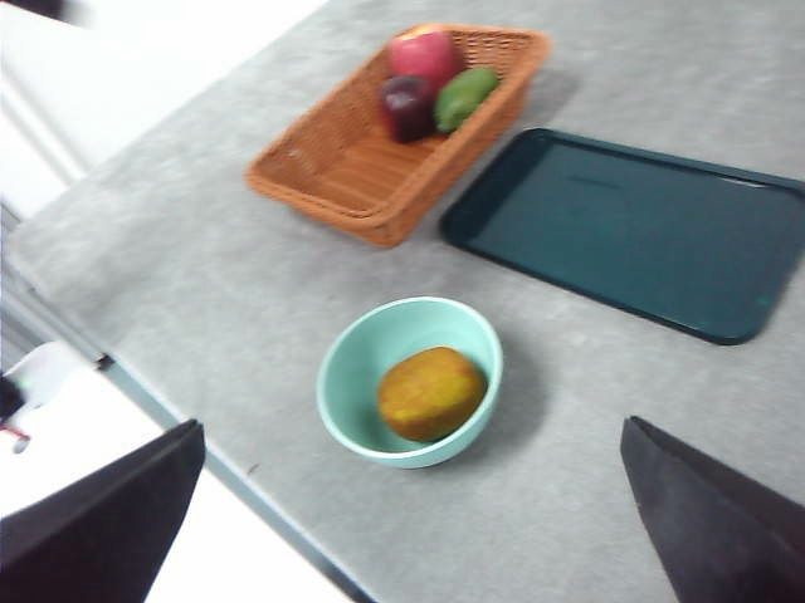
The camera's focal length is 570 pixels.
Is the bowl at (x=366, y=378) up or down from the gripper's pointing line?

down

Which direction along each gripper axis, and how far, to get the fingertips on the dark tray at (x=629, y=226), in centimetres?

17.4 to the right, 3.8 down, 34.2 forward

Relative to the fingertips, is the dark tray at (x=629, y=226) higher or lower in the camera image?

Higher

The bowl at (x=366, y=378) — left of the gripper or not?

Yes

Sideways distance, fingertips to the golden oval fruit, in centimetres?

1.1 to the right

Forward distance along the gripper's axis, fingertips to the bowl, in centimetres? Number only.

25.2

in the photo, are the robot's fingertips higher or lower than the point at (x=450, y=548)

Higher

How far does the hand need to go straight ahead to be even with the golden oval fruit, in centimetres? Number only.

21.0

